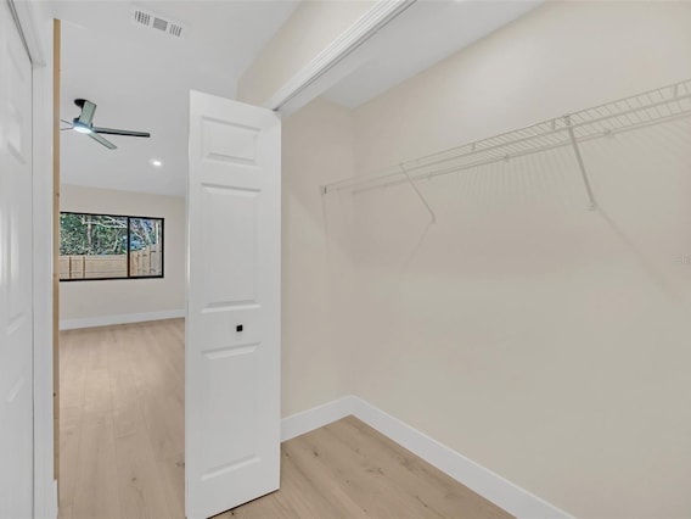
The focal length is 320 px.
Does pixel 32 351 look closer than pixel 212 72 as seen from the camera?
Yes

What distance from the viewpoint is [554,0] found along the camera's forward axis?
1585 mm

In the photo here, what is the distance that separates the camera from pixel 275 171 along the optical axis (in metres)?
1.81

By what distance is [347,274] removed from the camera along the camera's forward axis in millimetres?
2656

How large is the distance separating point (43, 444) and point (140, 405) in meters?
1.46

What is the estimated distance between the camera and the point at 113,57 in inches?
78.7

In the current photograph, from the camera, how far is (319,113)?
98.3 inches

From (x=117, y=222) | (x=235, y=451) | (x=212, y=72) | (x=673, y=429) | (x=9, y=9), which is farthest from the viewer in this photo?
(x=117, y=222)

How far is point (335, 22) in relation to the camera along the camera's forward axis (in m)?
1.36

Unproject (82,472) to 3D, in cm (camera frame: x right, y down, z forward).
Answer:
(-160, 128, 186)

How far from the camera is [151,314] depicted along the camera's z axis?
6144 millimetres

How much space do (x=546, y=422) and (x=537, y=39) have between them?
1.90 meters

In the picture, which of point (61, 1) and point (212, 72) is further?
point (212, 72)

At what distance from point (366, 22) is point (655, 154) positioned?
48.9 inches

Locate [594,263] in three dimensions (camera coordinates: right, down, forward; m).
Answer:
(1.10, 0.02, 1.48)

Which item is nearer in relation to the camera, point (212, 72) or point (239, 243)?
point (239, 243)

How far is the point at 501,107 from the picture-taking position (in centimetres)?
179

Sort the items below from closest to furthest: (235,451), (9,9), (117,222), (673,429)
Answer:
(9,9)
(673,429)
(235,451)
(117,222)

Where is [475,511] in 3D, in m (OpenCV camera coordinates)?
(0.67, 1.31, 1.71)

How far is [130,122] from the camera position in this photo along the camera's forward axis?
3.02 m

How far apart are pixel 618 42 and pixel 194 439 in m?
2.64

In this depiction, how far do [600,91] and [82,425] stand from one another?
12.5 ft

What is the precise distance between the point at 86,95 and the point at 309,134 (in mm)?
1848
